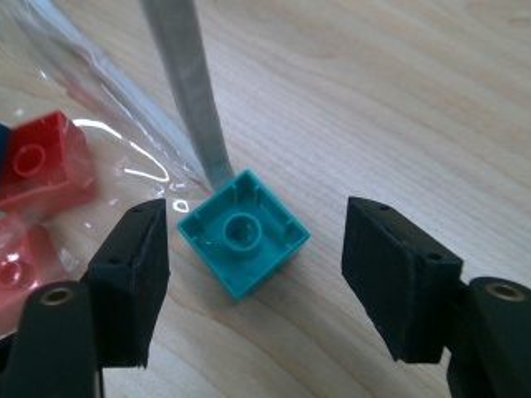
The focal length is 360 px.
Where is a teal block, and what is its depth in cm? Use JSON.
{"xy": [241, 229], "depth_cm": 12.3}
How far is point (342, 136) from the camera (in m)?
0.151
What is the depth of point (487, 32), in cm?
16.1
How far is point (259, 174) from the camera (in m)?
0.148
